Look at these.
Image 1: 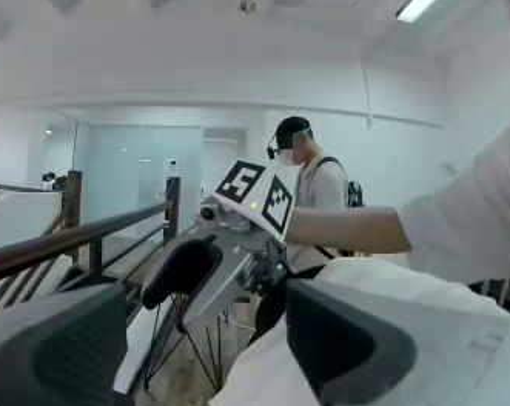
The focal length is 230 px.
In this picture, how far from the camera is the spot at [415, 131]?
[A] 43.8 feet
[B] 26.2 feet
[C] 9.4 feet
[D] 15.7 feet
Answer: [C]
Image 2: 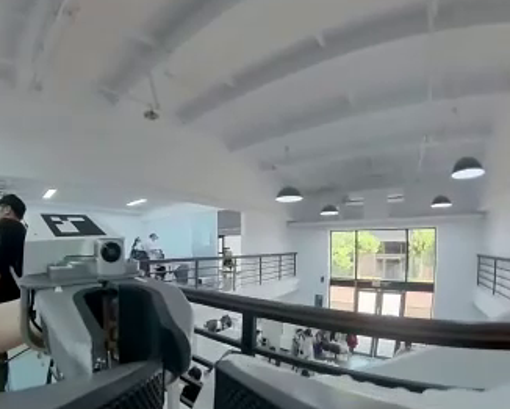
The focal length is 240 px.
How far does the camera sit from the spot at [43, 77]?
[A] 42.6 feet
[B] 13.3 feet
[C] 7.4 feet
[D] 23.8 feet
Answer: [C]
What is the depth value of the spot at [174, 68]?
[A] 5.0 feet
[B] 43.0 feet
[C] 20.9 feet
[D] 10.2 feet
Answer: [D]
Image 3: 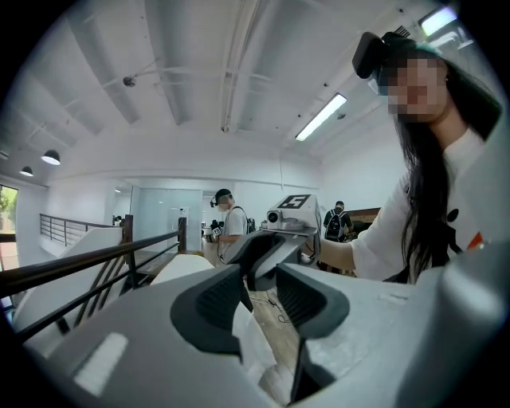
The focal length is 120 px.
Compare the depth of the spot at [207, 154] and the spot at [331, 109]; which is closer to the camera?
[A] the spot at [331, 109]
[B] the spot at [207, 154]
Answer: [A]
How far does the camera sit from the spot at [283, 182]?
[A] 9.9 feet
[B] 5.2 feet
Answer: [A]
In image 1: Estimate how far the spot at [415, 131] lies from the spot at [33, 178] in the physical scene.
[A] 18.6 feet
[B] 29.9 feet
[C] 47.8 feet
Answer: [A]
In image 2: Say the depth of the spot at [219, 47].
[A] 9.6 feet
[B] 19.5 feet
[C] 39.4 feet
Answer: [A]
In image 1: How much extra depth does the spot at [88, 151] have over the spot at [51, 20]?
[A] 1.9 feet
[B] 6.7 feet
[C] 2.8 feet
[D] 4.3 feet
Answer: [B]
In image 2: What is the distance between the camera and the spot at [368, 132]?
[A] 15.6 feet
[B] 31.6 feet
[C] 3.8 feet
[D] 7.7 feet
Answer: [A]
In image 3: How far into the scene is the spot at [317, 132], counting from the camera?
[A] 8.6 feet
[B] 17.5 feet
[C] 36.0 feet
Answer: [A]
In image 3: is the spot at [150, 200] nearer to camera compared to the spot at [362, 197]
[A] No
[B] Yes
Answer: [A]
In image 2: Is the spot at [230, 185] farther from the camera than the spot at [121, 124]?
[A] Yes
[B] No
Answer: [A]
